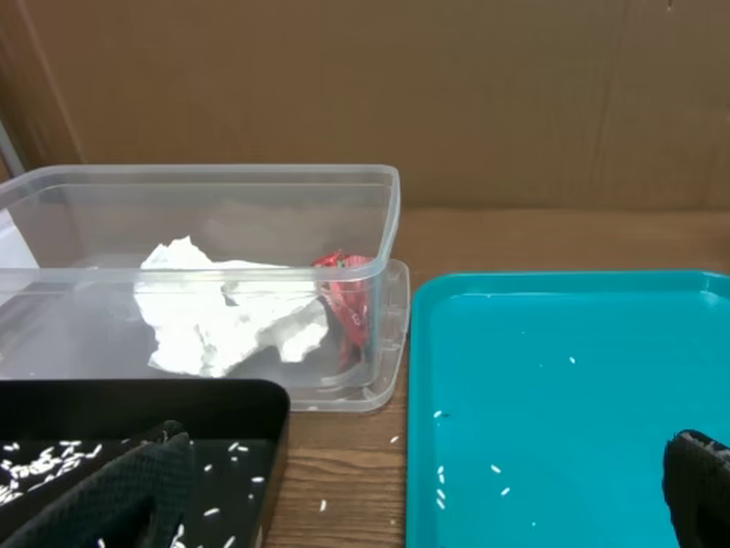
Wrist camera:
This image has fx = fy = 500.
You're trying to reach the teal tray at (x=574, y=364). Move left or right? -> Easy: right.
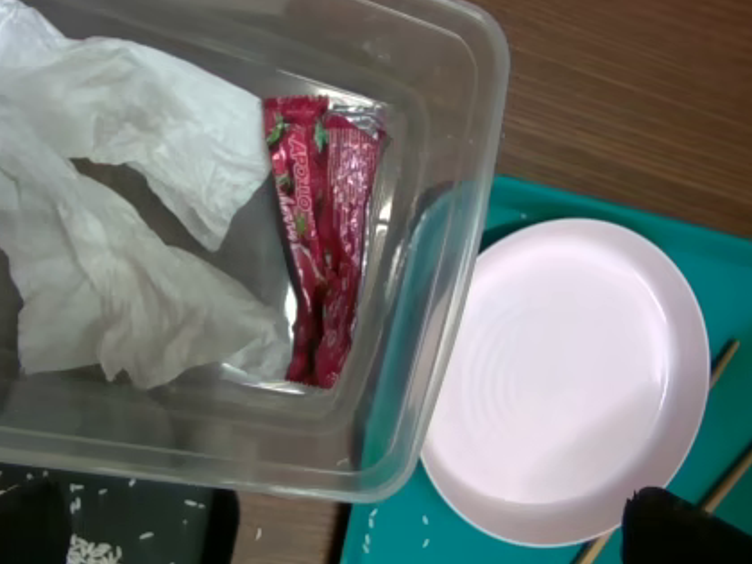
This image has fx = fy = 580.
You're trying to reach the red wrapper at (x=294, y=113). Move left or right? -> Easy: left.
